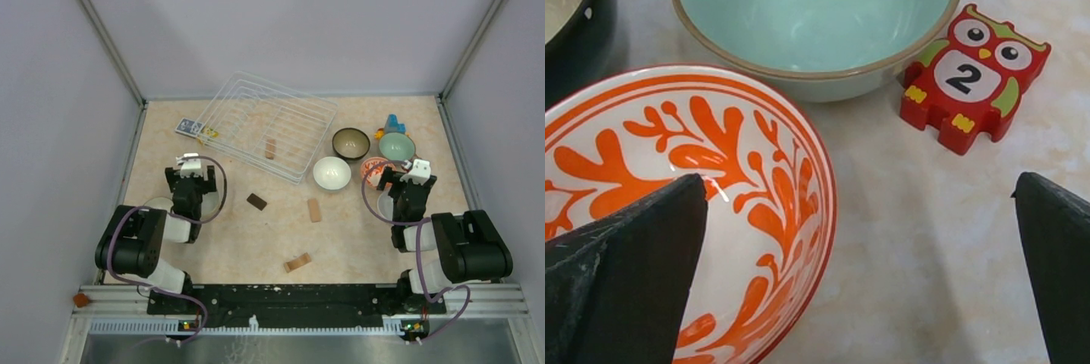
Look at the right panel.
Is the pointing axis of your fingers within 5 centimetres of the orange-patterned bowl @ x=639, y=170? -> No.
Say the depth of the red owl tile @ x=974, y=74. Report lengths in centimetres. No need to be exact. Spell it out. -> Twenty-four centimetres.
Q: lateral offset of the red owl tile @ x=974, y=74 from the end effector's fingertips. Report lengths in centimetres. No need to be exact. Spell it out. -> Right: five centimetres.
What is the remaining forward travel for the fingers to reach the orange-patterned bowl @ x=639, y=170, in centimetres? No need to be exact. Spell it out. -> Three centimetres.
